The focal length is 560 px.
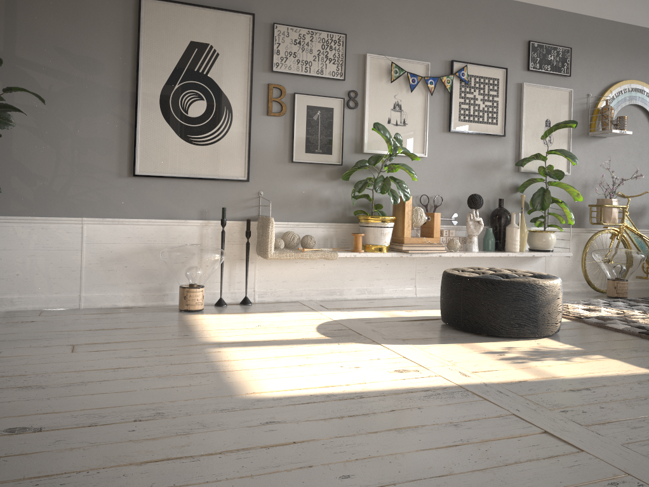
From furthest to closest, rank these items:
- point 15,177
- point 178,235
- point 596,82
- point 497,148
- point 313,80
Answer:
point 596,82 > point 497,148 > point 313,80 > point 178,235 > point 15,177

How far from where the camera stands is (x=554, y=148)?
16.8 feet

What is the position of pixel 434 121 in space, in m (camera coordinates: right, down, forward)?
(0.93, -1.03, 4.67)

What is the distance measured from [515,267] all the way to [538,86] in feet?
5.43

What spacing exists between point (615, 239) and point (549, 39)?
6.69ft

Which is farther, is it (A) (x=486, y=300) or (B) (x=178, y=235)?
(B) (x=178, y=235)

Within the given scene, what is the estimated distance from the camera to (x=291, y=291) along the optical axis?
4298 mm

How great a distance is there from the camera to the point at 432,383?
2382 millimetres

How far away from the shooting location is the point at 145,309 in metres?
3.77

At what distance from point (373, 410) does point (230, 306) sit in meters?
2.10

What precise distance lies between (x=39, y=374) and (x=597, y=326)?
3229 millimetres

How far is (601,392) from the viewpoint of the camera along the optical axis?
235cm

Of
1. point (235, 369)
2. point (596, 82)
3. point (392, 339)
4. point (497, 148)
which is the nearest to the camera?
point (235, 369)

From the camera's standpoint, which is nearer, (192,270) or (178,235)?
(192,270)

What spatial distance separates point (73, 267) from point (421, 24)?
3.27m

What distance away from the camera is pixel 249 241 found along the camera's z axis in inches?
164

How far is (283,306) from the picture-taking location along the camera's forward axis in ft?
13.2

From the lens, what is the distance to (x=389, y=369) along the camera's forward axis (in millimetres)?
2563

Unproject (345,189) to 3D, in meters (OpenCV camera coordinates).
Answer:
(0.17, -0.43, 4.42)

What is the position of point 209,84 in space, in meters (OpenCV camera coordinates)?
(-0.82, -1.13, 3.94)

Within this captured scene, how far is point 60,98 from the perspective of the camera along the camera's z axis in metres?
3.62

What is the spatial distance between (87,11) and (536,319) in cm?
343

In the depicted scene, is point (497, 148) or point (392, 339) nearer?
point (392, 339)
